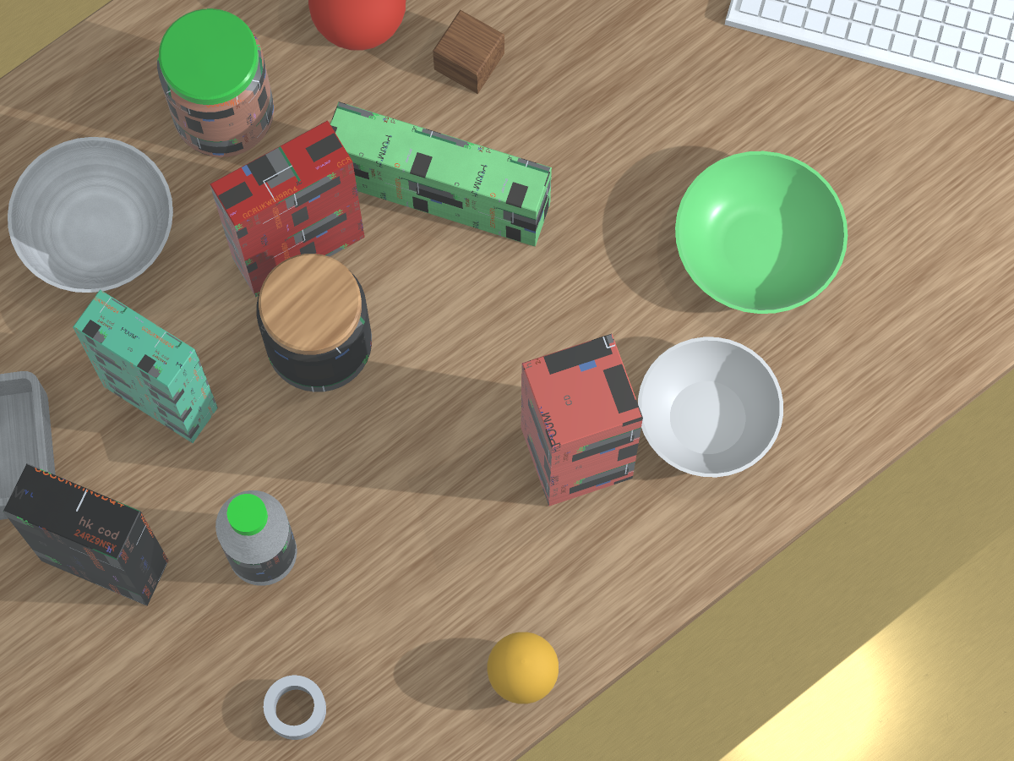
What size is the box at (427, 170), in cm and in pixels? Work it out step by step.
Physical span ≈ 17.6 cm
Endpoints: (342, 144), (548, 208)
Apparent span = √((548 − 342)² + (208 − 144)²) = 216 px
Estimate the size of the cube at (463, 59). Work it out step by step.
Physical span ≈ 5.5 cm
Endpoints: (452, 80), (484, 24)
Apparent span = √((484 − 452)² + (80 − 24)²) = 64 px
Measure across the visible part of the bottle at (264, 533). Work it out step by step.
Physical span ≈ 5.5 cm
Endpoints: (224, 552), (289, 523)
Apparent span = √((289 − 224)² + (552 − 523)²) = 71 px
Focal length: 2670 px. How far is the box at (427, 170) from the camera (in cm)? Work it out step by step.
Distance from the camera = focal length × physical span / apparent span = 2670 × 17.6 / 216 = 217.6 cm
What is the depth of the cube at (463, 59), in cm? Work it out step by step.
Distance from the camera = focal length × physical span / apparent span = 2670 × 5.5 / 64 = 229.5 cm
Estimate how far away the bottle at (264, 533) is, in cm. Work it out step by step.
Distance from the camera = focal length × physical span / apparent span = 2670 × 5.5 / 71 = 206.8 cm
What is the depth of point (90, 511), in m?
2.00
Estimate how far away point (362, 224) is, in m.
2.25
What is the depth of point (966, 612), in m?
2.93
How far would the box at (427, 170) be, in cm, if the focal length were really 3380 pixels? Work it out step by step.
Distance from the camera = focal length × physical span / apparent span = 3380 × 17.6 / 216 = 275.4 cm
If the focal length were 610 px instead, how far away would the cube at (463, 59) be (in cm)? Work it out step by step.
Distance from the camera = focal length × physical span / apparent span = 610 × 5.5 / 64 = 52.4 cm
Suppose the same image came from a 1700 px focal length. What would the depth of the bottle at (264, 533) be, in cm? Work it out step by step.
Distance from the camera = focal length × physical span / apparent span = 1700 × 5.5 / 71 = 131.7 cm
